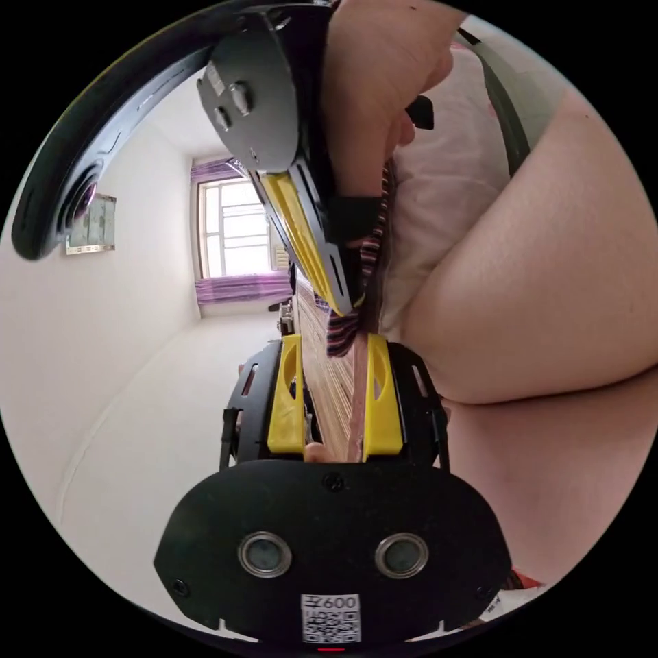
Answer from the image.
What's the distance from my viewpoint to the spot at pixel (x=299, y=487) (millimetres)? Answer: 45 millimetres.
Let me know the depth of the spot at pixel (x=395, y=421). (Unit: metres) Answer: 0.072 metres.
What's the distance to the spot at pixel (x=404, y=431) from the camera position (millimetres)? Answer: 68 millimetres.
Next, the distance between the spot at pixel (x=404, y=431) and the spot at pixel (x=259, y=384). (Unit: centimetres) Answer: 6.7 centimetres.
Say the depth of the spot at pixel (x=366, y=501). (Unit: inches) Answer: 1.6 inches.
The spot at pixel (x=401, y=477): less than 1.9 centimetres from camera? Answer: No.
